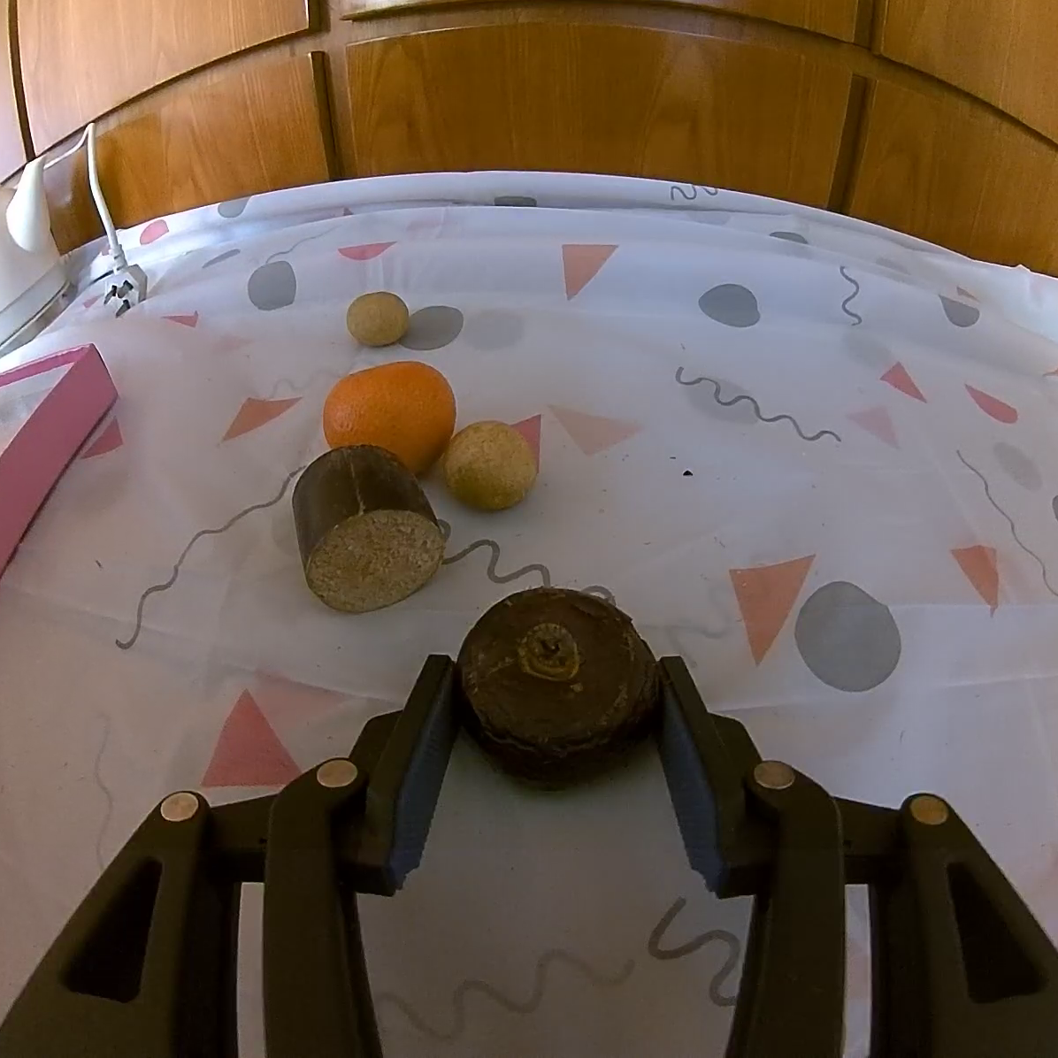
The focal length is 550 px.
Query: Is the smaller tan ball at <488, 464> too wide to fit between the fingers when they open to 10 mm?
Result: Yes
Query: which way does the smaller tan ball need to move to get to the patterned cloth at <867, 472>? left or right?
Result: right
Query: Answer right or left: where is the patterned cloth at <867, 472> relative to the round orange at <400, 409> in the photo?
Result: right
